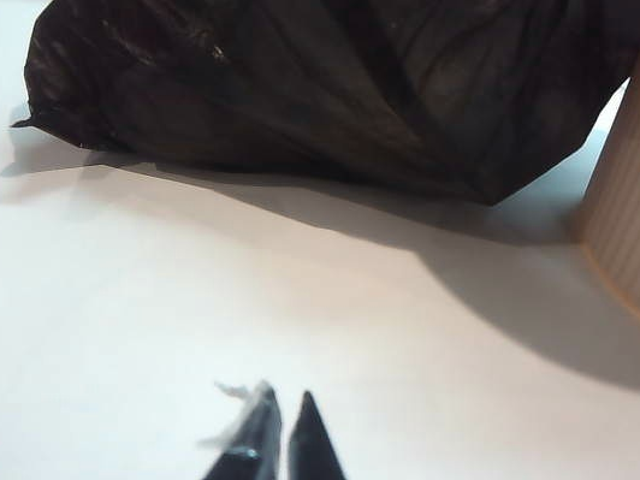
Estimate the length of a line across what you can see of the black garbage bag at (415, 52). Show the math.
True size ≈ 34.1 cm
Edges: (29, 52), (636, 52)
Apparent size = 636 - 29 = 607 px
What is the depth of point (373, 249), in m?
0.322
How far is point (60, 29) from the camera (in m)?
0.321
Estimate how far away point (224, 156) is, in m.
0.346
